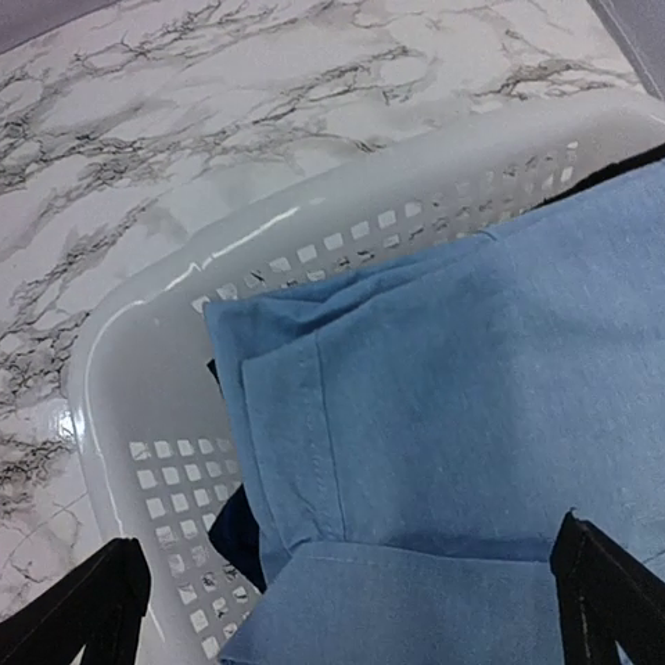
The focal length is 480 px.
**Question:** In photo terms, if a rope tied to the blue cloth located at (583, 356) is pulled rightwards, does the blue cloth located at (583, 356) move toward the centre or away from the centre?
**Answer:** away from the centre

**Question:** If this photo were flipped top to bottom, which half would the part of the white basket located at (158, 457) appear in, right or left?
**Answer:** left

